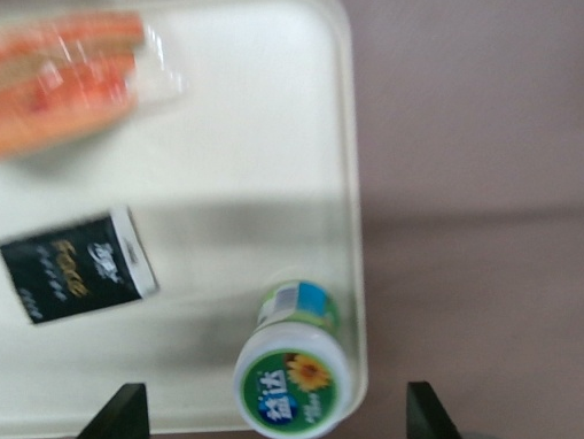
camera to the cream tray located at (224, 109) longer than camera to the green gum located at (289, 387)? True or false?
true

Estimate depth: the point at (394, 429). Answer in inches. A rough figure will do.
12in

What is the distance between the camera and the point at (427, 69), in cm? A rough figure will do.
24cm

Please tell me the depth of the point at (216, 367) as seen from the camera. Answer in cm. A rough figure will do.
29cm

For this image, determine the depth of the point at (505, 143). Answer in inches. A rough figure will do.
10in

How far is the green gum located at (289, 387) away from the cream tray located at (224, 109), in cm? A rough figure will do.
15cm

